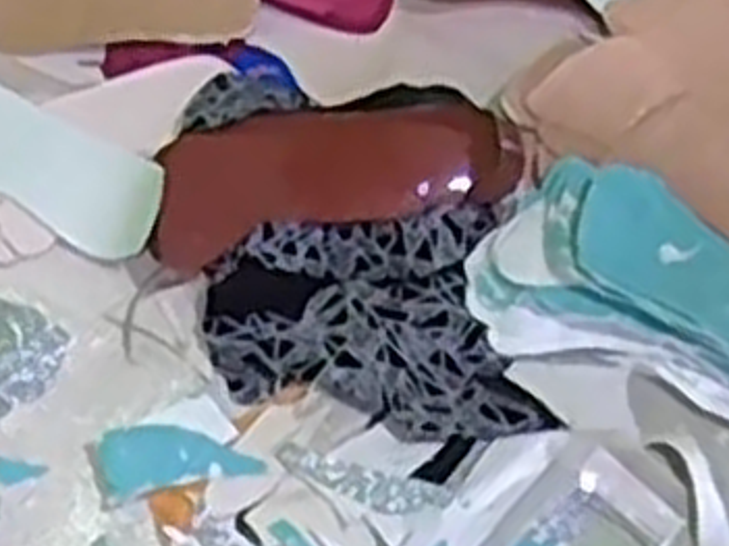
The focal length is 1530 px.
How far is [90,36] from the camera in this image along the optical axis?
88.5 cm

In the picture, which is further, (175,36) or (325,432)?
(175,36)

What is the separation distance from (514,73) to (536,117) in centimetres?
3.4

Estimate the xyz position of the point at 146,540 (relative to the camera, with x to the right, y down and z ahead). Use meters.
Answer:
(-0.104, 0.128, 0.730)

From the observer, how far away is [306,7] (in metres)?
0.90

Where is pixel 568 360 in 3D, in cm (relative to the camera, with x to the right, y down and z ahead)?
(10.4, 4.5, 80.1)

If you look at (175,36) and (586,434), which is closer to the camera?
(586,434)

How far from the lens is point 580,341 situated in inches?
31.42

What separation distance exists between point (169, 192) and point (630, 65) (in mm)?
271

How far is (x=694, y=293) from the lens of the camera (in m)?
0.78

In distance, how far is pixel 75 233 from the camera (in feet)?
2.61

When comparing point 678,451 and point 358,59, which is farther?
point 358,59

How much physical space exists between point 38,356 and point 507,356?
0.24 meters

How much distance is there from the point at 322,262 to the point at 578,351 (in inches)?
5.46

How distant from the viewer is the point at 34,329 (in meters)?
0.78

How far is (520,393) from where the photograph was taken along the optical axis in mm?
788

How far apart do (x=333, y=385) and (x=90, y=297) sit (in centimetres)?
13.5

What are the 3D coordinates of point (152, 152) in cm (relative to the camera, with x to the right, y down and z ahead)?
(-11.3, -6.4, 80.8)

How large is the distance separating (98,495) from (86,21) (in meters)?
0.30

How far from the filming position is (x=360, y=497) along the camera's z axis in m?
0.75

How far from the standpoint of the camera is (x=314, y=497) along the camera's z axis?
74.8 cm
